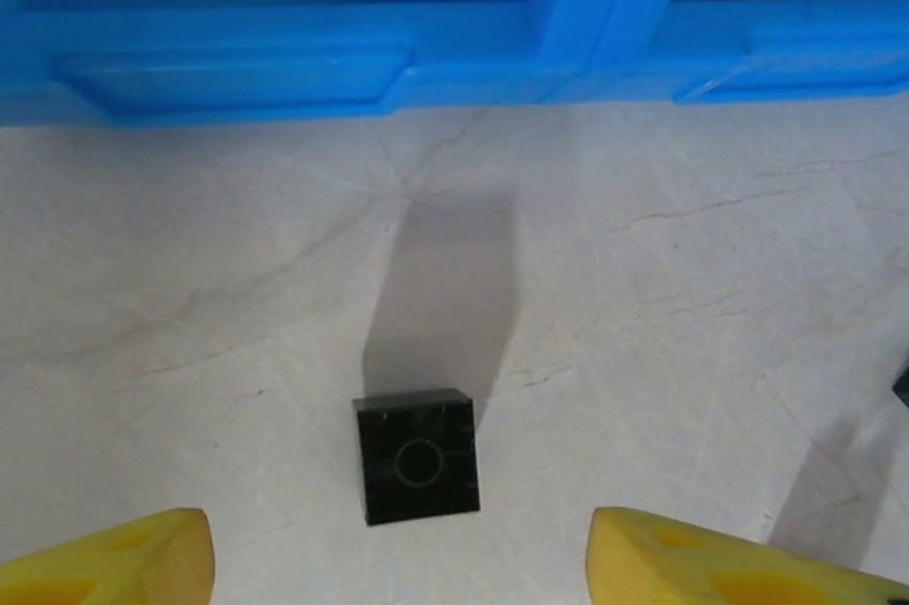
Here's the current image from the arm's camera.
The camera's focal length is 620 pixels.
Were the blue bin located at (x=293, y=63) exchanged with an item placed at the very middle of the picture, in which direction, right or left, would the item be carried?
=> left
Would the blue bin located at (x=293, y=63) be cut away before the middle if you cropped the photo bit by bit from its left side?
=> yes
